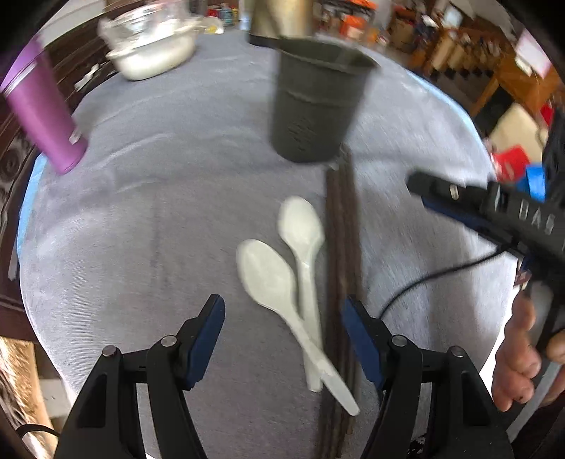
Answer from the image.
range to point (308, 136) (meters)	0.177
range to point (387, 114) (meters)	0.257
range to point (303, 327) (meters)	0.139
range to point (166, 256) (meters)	0.154
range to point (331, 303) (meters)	0.154
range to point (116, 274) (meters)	0.144
